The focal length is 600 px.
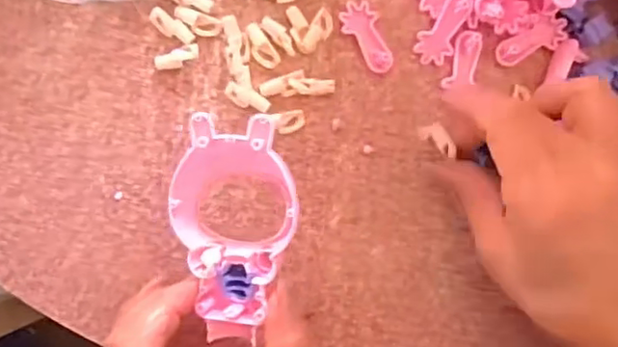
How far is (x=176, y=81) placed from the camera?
324mm

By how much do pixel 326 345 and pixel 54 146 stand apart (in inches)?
7.14

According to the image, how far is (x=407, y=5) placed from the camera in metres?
0.32

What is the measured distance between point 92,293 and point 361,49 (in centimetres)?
19.5

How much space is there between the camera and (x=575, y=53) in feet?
1.04

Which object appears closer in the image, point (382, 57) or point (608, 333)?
point (608, 333)

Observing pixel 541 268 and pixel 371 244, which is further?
pixel 371 244

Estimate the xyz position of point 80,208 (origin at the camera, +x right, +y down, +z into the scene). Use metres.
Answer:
(-0.123, 0.019, 0.324)

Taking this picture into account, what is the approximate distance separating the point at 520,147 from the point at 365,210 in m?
0.10

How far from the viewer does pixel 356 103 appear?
1.069 feet

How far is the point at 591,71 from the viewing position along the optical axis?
0.32 metres

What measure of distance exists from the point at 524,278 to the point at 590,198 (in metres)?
0.05

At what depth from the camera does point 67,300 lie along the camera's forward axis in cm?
32.3

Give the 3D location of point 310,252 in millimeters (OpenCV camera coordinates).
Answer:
(1, 42, 324)

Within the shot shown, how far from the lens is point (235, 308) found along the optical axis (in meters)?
0.28

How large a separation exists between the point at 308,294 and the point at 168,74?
139mm

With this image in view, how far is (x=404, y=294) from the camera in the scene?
0.32 metres

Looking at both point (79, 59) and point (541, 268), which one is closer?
point (541, 268)

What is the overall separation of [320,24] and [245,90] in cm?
5.3

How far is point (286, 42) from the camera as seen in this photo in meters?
0.32

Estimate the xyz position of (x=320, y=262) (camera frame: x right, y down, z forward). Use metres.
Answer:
(0.006, 0.048, 0.325)
